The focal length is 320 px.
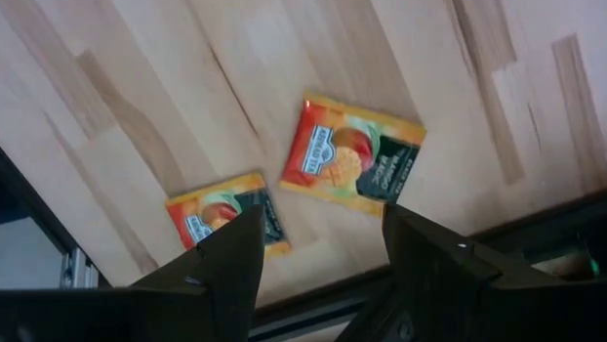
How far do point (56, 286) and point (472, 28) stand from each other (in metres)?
0.345

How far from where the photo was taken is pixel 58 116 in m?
0.215

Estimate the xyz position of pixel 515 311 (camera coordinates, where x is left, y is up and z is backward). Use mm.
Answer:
(-36, -24, -54)

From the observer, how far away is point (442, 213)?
20.8cm

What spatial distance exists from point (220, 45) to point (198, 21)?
1.8 centimetres

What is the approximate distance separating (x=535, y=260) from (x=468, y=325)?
16.7cm

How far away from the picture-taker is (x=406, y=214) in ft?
0.328

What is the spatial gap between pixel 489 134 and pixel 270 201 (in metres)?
0.142

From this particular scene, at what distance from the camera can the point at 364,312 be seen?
200mm

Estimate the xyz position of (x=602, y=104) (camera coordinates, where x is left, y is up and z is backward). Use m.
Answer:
(-0.165, 0.037, -0.174)

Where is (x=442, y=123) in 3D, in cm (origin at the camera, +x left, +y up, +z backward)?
(-8.2, 2.8, -18.8)

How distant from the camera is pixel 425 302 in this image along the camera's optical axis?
3.30 inches

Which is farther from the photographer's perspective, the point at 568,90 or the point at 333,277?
the point at 333,277

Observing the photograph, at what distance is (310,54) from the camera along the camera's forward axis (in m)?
0.182

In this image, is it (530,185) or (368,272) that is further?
(368,272)

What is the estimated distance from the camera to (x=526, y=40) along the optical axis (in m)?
0.168

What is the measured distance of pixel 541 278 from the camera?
61 mm

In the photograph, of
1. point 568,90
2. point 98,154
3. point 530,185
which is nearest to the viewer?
point 568,90

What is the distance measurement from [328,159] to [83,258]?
216mm

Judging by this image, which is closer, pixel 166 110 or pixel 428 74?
pixel 428 74

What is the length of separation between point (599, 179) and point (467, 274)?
0.188 m

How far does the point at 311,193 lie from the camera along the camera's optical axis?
213mm

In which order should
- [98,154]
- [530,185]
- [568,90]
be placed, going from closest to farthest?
[568,90]
[530,185]
[98,154]
